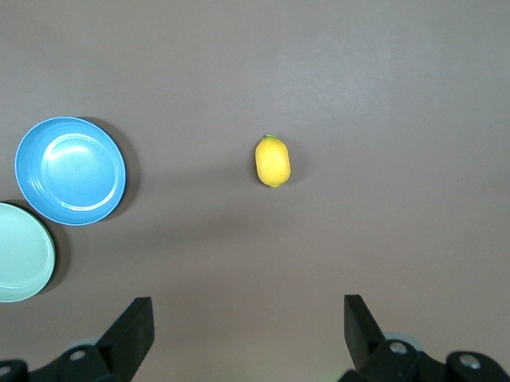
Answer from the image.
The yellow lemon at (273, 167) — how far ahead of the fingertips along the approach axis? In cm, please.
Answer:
38.9cm
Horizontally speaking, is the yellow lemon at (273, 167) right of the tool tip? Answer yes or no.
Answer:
yes
